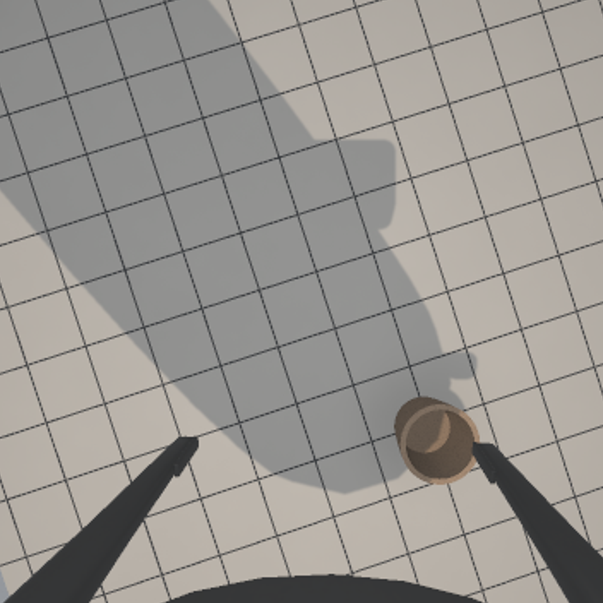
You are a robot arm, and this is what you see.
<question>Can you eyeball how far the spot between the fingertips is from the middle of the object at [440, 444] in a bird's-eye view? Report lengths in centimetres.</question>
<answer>Approx. 6.7 centimetres</answer>
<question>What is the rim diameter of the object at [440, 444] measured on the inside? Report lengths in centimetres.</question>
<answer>Approx. 3.9 centimetres</answer>
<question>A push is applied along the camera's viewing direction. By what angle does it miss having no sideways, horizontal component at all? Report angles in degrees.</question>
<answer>Approx. 4°</answer>
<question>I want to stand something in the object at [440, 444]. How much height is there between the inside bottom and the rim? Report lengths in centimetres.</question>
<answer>Approx. 3.6 centimetres</answer>
